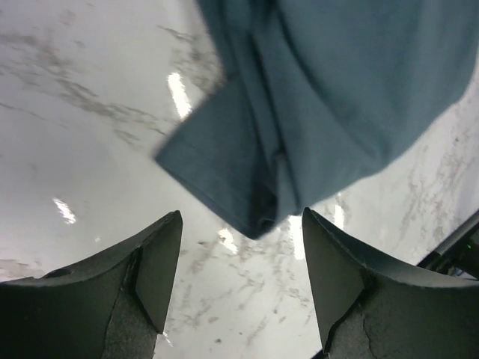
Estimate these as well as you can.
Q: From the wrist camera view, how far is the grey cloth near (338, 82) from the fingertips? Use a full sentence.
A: The grey cloth lies roughly 10.0 centimetres from the fingertips.
